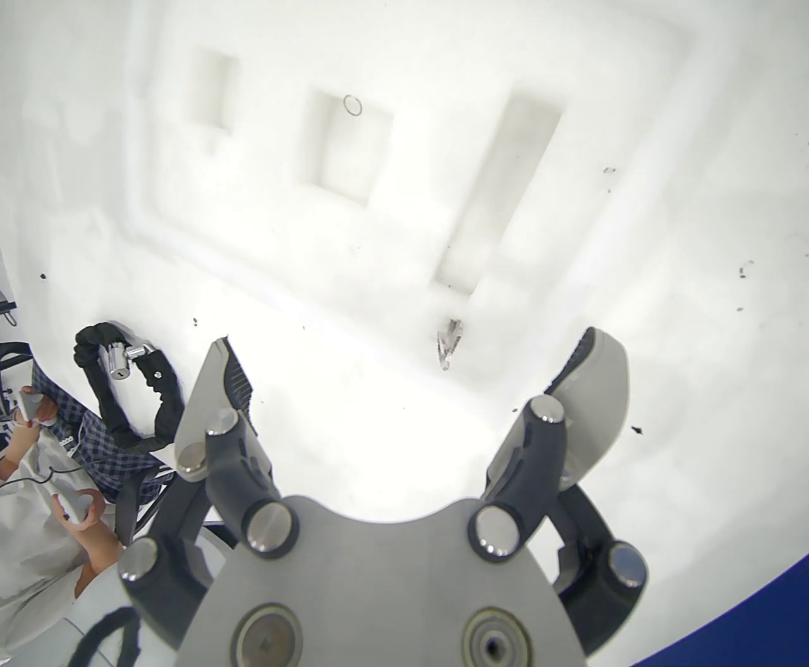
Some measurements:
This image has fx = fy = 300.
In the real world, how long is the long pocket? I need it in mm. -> 92
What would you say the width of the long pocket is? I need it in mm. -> 23
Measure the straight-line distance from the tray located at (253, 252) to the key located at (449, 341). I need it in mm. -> 138
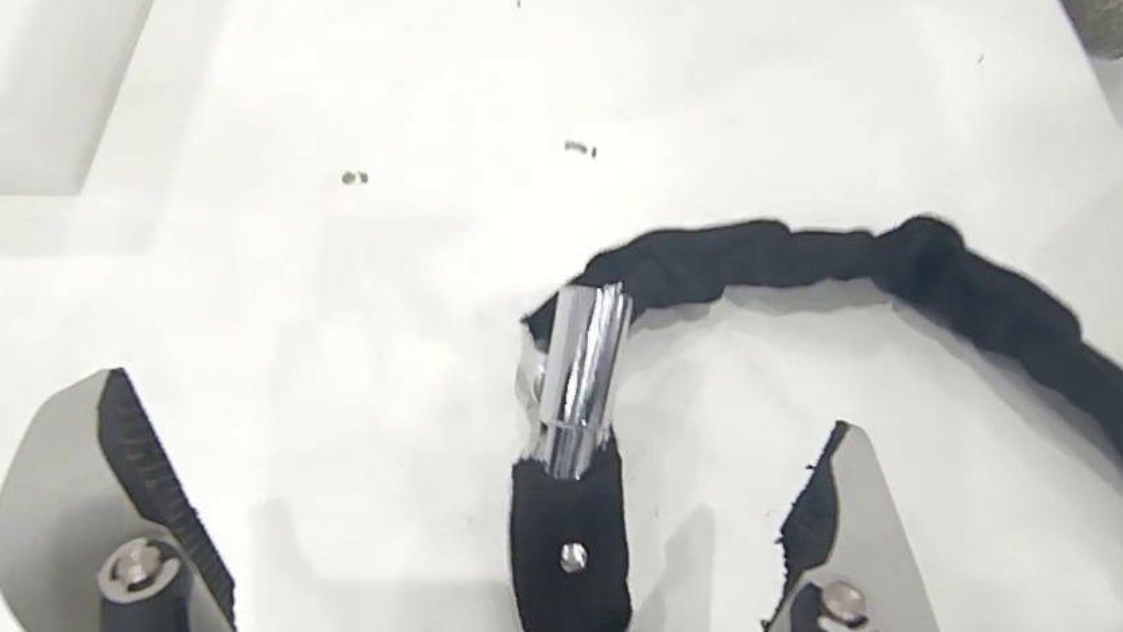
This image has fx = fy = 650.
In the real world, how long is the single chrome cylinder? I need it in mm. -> 46
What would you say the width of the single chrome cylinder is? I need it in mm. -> 17
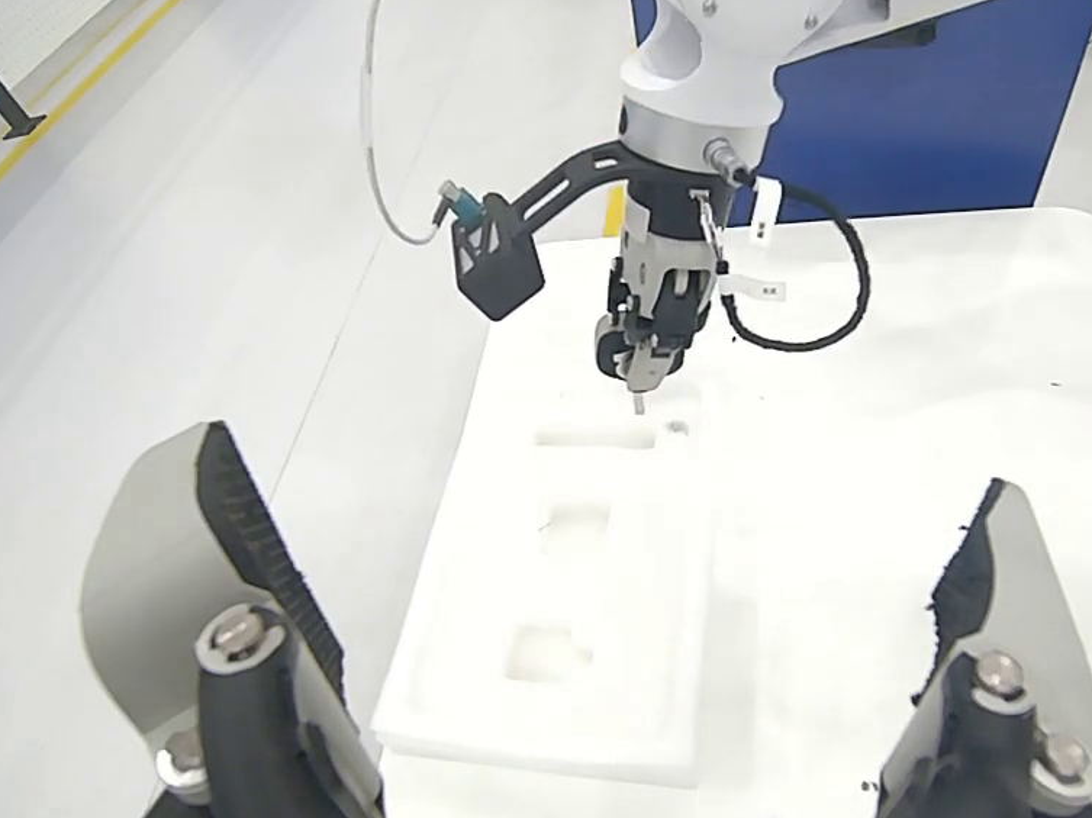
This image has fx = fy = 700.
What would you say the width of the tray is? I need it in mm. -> 200
